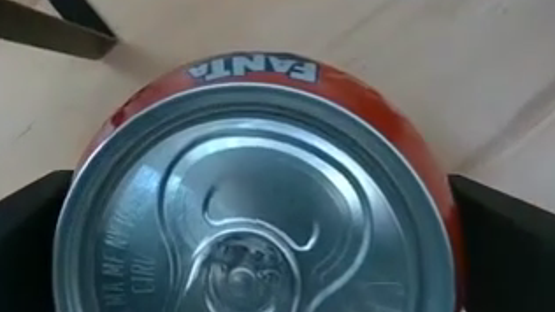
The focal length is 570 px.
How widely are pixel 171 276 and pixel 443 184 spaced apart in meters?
0.04

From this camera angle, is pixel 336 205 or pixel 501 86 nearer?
pixel 336 205

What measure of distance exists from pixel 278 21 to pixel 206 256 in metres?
0.13

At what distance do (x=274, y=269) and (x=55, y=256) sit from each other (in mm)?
32

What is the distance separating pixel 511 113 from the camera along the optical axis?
7.64 inches

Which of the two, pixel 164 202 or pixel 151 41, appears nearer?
pixel 164 202

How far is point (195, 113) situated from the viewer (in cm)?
7.8

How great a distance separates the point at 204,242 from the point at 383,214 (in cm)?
2.4

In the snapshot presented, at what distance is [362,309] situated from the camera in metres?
0.08

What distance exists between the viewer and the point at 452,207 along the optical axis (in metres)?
0.09

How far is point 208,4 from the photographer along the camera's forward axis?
0.19 metres

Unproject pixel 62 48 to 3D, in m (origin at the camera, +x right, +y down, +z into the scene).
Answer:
(-0.064, -0.032, 0.160)

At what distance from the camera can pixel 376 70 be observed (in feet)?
0.64

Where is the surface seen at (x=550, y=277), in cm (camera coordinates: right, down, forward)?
(3.6, 1.6, 8.2)

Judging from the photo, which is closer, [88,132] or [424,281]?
[424,281]

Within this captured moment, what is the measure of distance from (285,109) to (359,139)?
10mm

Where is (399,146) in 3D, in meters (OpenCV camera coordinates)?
(0.016, -0.002, 0.079)

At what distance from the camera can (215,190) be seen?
8.0 centimetres

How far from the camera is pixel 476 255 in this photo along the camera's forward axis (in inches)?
3.83

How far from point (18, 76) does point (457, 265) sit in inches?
6.78

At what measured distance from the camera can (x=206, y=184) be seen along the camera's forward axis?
80 mm
